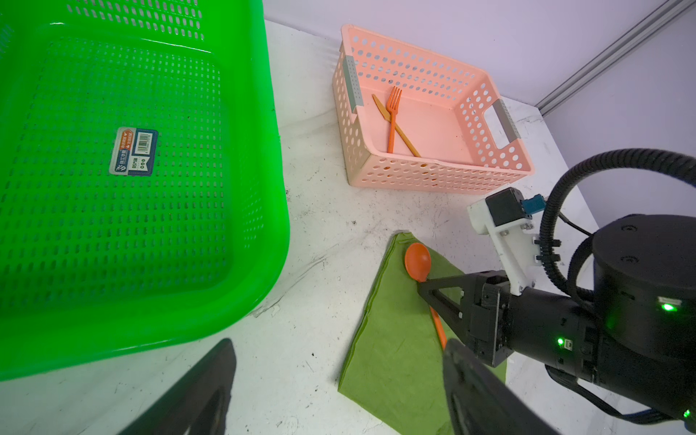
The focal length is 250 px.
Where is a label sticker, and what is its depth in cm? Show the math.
Location: (136, 141)
Edge pixels: (130, 175), (137, 128)
Size in pixels = sqrt((137 - 130)**2 + (175 - 128)**2) = 48 px
Physical size ~ 5.2 cm
Depth = focal length * physical size / size in pixels = 250 * 5.2 / 48 = 27.1 cm
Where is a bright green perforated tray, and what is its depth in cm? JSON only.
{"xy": [139, 261], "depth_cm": 22.2}
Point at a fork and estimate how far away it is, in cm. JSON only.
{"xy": [395, 97], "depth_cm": 43.7}
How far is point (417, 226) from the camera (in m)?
0.36
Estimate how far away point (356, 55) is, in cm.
37.8
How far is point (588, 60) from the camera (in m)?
0.61
